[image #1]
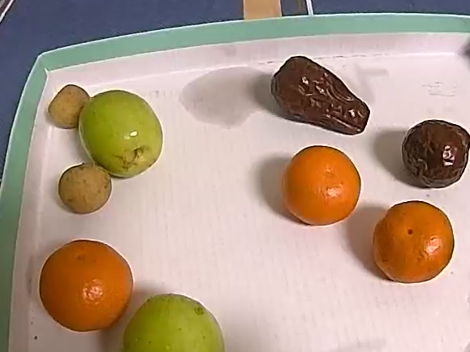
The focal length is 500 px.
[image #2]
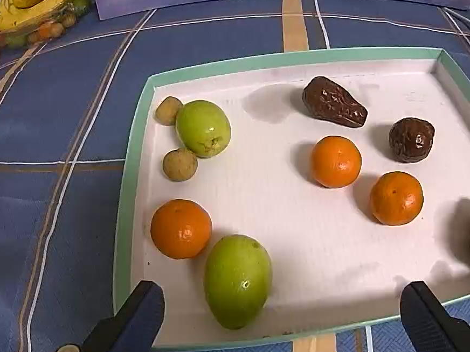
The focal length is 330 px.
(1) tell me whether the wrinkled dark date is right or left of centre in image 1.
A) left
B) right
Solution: B) right
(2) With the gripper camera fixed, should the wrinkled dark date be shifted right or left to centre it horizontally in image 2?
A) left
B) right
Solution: A) left
